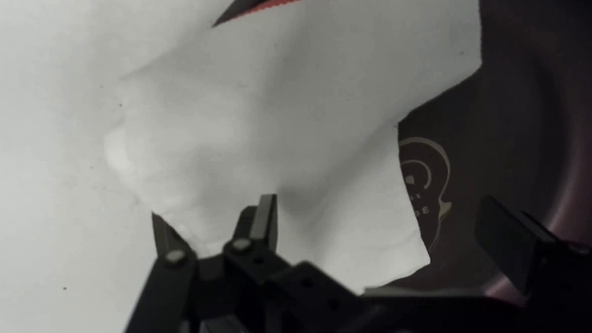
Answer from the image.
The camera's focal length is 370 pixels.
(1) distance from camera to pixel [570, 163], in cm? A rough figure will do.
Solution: around 24 centimetres
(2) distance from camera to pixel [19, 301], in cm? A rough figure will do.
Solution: around 27 centimetres
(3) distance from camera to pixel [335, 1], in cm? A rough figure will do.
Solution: around 13 centimetres
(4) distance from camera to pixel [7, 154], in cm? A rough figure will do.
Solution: around 23 centimetres
